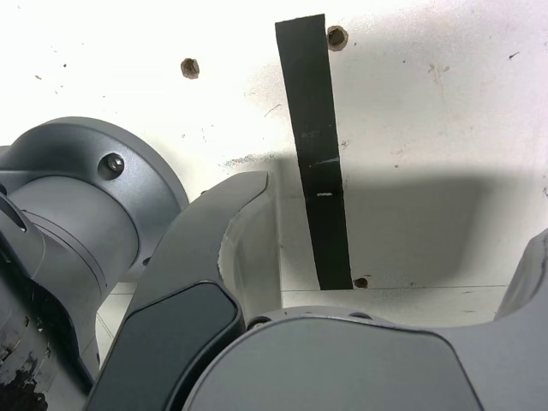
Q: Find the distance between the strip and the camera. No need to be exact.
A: 17 cm
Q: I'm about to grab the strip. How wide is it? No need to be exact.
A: 2 cm
